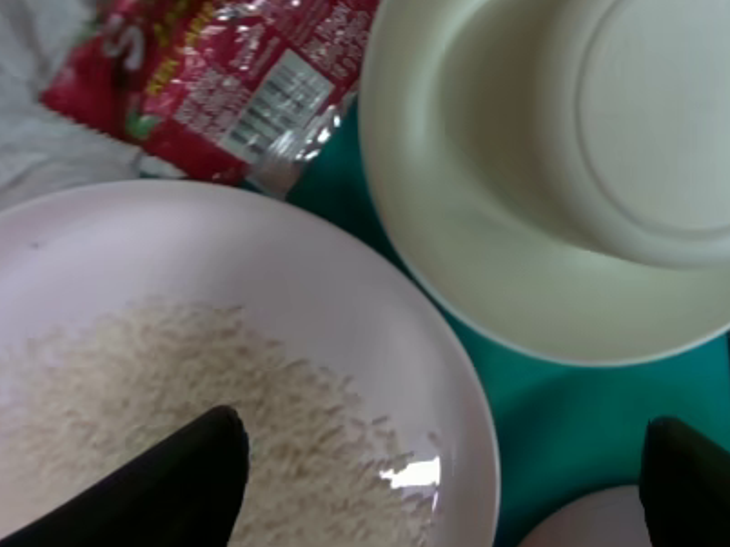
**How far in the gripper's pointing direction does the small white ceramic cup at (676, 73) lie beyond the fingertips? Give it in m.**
0.025 m

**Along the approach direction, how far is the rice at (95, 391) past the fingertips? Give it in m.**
0.066 m

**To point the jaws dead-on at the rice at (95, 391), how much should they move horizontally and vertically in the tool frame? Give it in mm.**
left 105 mm and down 49 mm

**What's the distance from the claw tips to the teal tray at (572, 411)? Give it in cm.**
11.8 cm

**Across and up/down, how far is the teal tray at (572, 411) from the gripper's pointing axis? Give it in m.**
right 0.044 m and down 0.071 m

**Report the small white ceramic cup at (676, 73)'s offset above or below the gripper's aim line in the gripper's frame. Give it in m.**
up 0.053 m

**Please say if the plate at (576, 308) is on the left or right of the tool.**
right

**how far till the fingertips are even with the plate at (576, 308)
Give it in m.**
0.057 m

